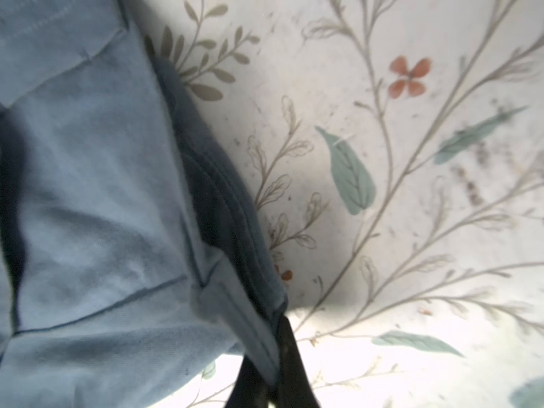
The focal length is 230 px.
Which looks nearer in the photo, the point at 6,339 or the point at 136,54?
the point at 136,54

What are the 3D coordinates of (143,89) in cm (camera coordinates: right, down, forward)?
(-5.2, -4.4, 9.2)

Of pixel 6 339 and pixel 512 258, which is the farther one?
pixel 6 339

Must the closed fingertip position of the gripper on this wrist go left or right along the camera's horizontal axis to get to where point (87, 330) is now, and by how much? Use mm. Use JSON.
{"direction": "left", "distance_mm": 86}

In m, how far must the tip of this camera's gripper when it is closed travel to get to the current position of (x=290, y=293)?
0.016

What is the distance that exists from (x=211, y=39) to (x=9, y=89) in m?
0.086

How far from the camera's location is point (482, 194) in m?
0.080

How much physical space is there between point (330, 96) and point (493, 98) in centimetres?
5.2

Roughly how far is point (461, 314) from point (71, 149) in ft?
0.551

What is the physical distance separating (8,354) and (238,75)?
16.9 cm

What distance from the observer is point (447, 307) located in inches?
3.57

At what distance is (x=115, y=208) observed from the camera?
0.318 feet

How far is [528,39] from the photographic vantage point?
6.9cm

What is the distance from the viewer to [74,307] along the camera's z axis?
0.106 meters

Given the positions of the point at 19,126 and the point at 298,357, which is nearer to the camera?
the point at 298,357

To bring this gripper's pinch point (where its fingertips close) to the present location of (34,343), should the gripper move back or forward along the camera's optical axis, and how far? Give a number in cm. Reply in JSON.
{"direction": "forward", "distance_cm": 1.9}

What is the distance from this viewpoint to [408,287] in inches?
3.63

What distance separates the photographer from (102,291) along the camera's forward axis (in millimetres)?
103

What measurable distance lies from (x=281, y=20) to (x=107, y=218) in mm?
101

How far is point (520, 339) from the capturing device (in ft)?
0.287

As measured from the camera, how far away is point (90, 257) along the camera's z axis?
100 millimetres

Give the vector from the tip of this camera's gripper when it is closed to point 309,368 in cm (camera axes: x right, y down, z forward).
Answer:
(1.8, 2.3, 1.3)

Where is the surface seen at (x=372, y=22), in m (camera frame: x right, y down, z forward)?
(0.034, -0.058, 0.076)

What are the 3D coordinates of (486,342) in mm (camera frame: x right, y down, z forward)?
(84, 51, 90)

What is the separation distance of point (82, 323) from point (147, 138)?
86 millimetres
